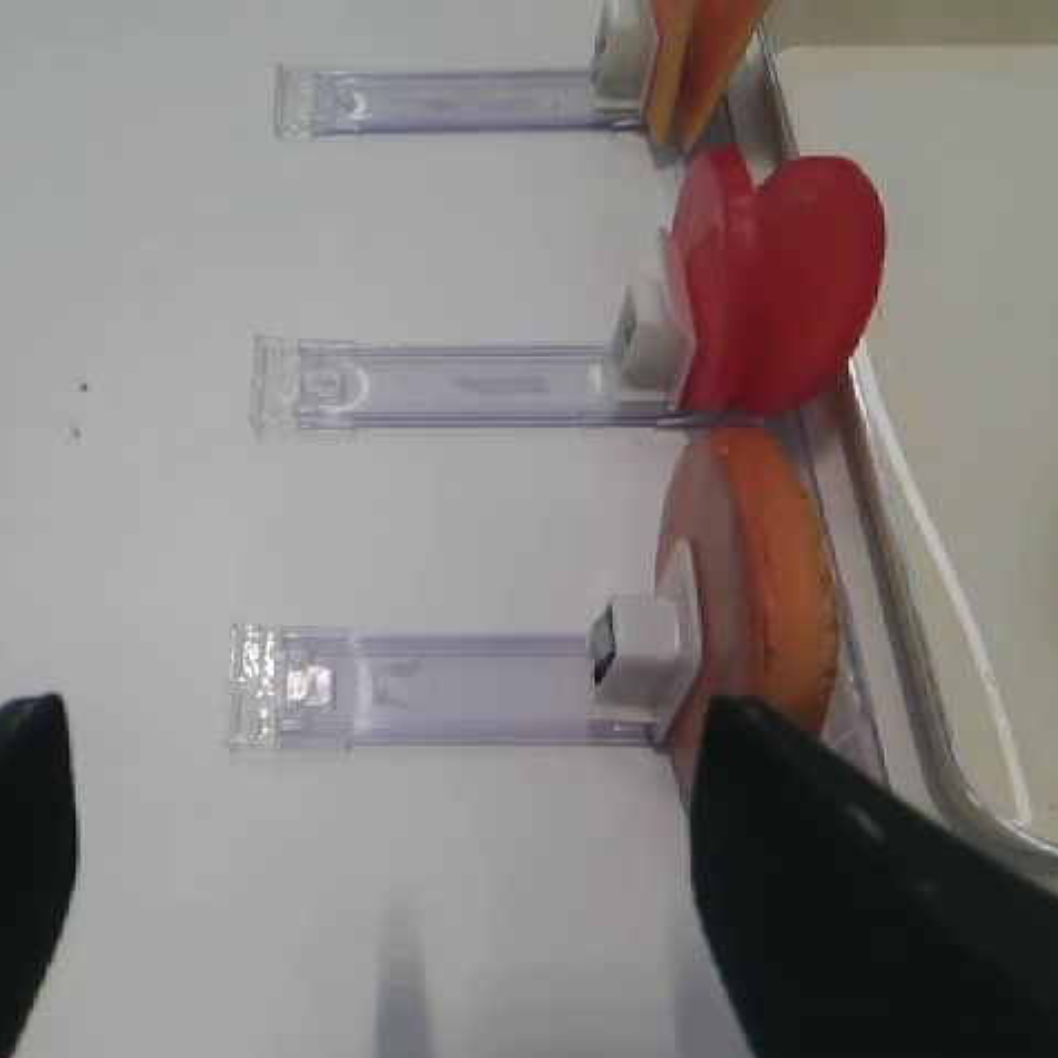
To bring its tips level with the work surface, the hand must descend 19cm.
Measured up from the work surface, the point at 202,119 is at 0cm.
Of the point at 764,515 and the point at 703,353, the point at 764,515 is higher.
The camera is 31cm above the work surface.
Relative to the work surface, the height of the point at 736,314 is 7cm.
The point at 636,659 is 4cm above the work surface.
